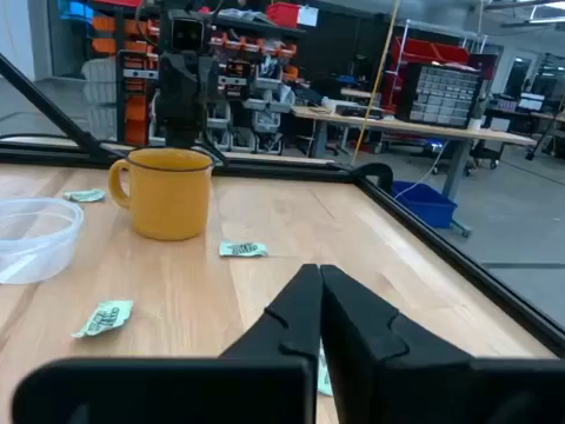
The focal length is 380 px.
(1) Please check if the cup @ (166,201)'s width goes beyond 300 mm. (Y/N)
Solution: N
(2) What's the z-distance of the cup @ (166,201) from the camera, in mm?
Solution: Looks like 459 mm.
